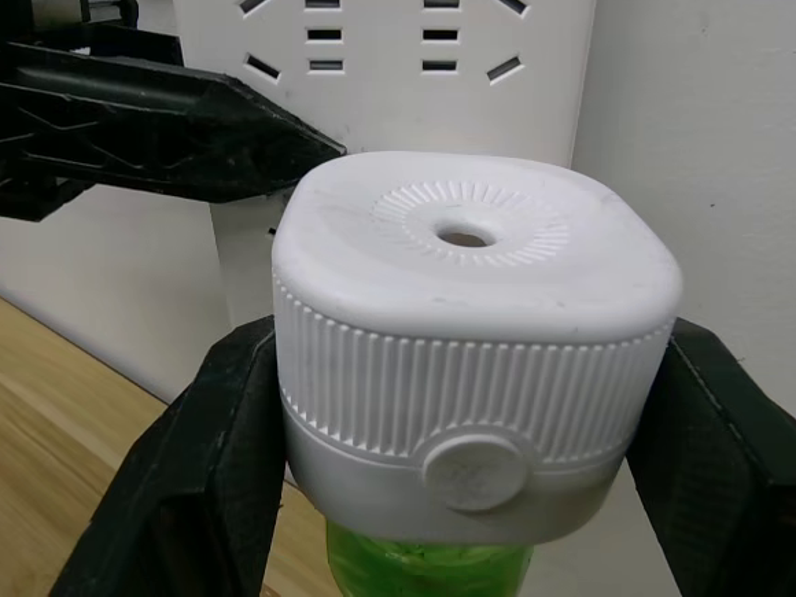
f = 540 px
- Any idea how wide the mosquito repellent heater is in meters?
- 0.051 m
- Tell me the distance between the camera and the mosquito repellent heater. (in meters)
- 0.061 m
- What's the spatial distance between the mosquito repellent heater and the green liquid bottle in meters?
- 0.046 m
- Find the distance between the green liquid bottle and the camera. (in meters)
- 0.086 m
